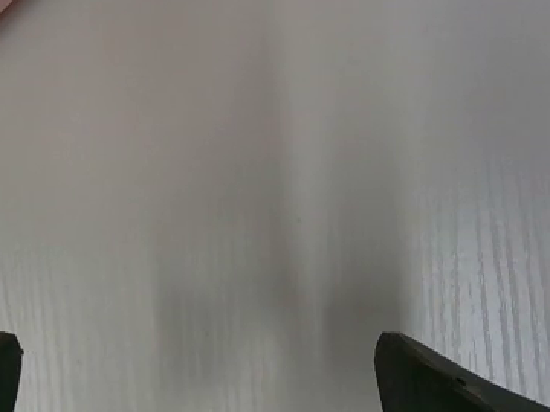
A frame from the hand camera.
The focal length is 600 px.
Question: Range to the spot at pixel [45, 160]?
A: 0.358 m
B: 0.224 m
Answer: B

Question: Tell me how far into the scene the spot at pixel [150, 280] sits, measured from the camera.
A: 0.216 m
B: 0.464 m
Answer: A

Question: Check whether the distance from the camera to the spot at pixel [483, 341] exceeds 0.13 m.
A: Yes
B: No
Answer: A

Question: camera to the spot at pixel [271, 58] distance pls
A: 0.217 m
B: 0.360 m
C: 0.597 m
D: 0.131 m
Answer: A

